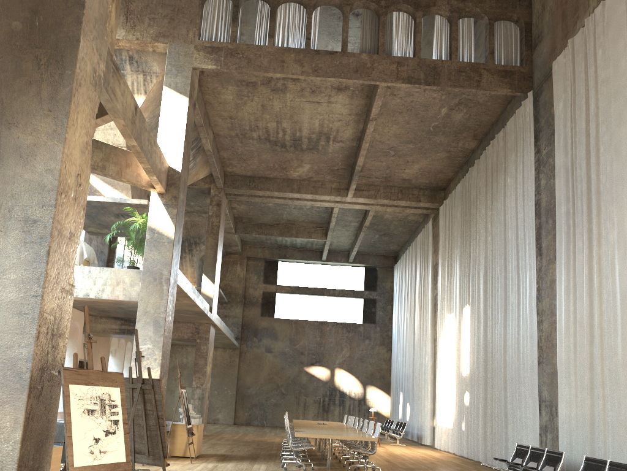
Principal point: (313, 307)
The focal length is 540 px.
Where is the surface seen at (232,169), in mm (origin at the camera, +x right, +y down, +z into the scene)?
(-2875, -4948, 19213)

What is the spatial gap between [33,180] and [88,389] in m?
1.88

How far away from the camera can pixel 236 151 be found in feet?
58.3

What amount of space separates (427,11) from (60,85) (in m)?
10.9

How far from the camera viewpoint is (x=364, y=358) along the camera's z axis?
28285 millimetres

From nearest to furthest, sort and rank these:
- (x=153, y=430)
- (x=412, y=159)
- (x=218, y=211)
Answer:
(x=153, y=430)
(x=412, y=159)
(x=218, y=211)

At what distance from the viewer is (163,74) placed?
13.1m

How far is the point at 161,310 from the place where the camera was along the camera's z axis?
37.5ft

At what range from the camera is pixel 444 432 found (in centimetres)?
1744

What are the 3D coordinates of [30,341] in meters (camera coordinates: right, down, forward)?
(-2.34, 0.27, 4.45)

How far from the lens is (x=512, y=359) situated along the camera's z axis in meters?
12.4

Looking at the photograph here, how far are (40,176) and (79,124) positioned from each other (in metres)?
0.68

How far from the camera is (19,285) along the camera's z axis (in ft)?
14.9

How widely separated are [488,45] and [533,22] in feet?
4.08

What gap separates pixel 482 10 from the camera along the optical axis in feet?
42.6

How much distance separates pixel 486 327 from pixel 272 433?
11258mm

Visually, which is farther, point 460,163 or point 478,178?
point 460,163

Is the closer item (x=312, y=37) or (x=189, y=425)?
(x=189, y=425)

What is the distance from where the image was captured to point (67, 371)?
444cm

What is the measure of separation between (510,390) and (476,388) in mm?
2273

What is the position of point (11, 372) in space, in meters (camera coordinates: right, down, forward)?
(-2.47, 0.52, 4.41)

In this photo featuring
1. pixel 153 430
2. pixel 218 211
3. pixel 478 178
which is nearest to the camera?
pixel 153 430

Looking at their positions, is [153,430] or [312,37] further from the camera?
[312,37]
